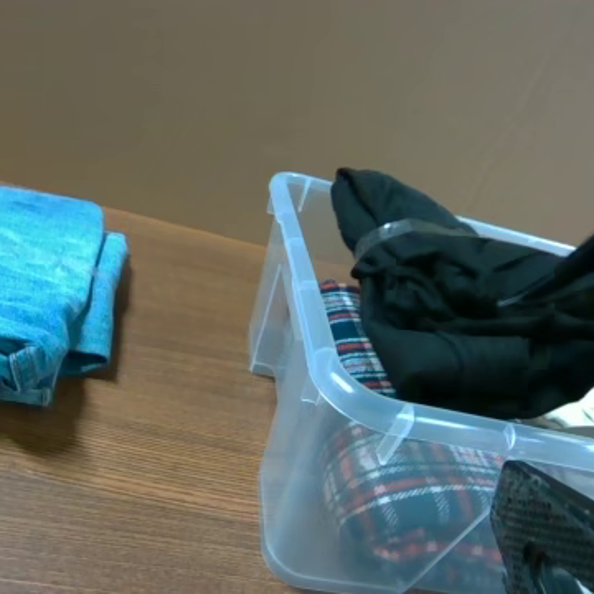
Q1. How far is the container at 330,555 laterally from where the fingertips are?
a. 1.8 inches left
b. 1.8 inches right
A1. b. 1.8 inches right

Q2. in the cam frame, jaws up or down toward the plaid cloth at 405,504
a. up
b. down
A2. b. down

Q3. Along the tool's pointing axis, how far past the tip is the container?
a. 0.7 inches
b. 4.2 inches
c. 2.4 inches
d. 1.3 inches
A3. b. 4.2 inches

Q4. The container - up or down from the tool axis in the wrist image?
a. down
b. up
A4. a. down

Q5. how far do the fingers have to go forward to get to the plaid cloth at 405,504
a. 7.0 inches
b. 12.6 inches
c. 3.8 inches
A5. c. 3.8 inches

